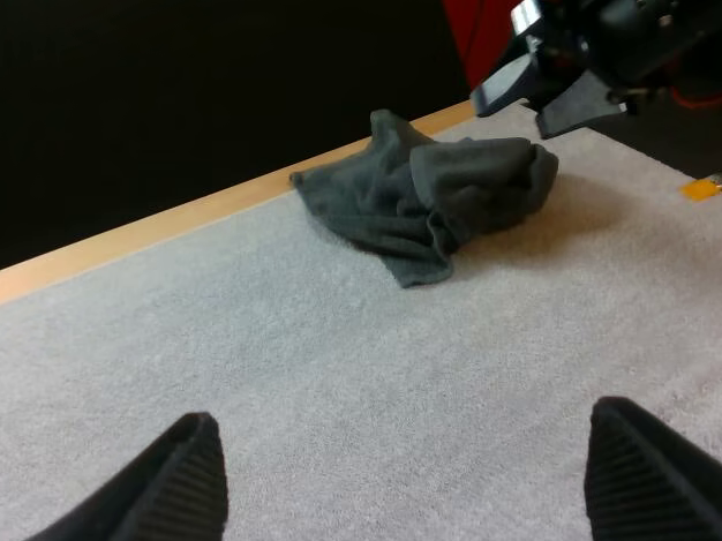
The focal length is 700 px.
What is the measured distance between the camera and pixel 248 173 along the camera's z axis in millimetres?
1027

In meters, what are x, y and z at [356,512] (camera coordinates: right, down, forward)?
(-0.003, 0.163, 0.472)

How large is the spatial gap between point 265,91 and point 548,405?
661 mm

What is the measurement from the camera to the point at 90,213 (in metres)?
0.95

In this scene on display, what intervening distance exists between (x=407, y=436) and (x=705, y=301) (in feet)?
0.98

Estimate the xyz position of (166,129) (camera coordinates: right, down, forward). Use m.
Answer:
(-0.263, -0.191, 0.966)

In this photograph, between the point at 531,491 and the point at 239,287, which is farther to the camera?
the point at 239,287

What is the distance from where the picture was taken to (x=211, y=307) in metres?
0.65

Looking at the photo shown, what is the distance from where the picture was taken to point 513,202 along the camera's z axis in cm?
67.8

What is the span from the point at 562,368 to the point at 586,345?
3.5 centimetres

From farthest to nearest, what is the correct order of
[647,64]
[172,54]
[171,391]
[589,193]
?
[172,54], [589,193], [171,391], [647,64]

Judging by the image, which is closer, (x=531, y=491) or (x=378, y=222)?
(x=531, y=491)

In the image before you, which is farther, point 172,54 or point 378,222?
point 172,54

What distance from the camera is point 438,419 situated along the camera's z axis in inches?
20.82

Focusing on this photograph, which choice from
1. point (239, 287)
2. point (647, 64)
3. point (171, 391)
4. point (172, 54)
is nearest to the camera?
point (647, 64)

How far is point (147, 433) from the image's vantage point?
538 mm

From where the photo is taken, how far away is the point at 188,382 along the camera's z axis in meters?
0.58

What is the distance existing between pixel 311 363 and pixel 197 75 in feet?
1.80

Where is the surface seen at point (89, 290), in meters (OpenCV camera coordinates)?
(-0.259, 0.019, 0.680)

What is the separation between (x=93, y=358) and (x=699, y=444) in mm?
482

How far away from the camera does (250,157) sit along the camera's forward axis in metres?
1.03

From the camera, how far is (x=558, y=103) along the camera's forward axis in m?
0.49

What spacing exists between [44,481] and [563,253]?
48.5cm
